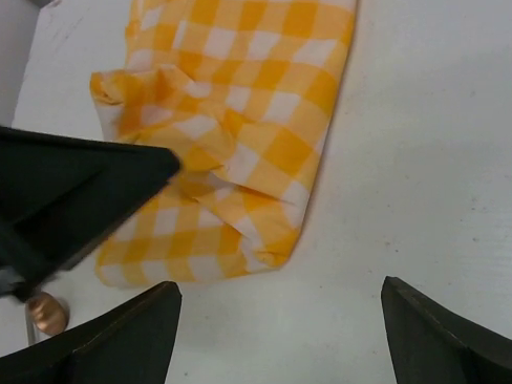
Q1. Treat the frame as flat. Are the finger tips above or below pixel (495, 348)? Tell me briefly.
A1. The finger tips appear above pixel (495, 348) in the frame.

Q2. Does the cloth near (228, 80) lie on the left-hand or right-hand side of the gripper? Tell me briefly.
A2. Left, I think.

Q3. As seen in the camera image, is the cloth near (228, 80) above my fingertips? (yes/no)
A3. Yes.

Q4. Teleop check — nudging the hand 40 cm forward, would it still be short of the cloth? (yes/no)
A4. no

